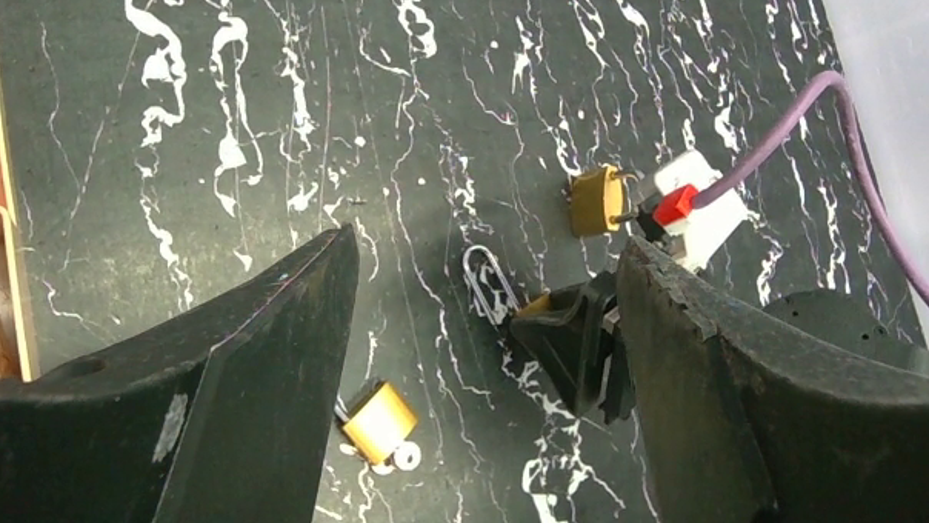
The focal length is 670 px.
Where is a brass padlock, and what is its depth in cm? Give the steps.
Position in the image: (380, 425)
Edges: (357, 448), (403, 402)
Apparent size = √((403 − 357)² + (448 − 402)²) = 65 px
Actual size ≈ 3.5 cm
Distance = focal length × actual size / apparent size = 670 × 3.5 / 65 = 36.1 cm
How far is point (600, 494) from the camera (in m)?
0.464
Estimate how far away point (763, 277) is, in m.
0.607
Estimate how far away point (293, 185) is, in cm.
39.8
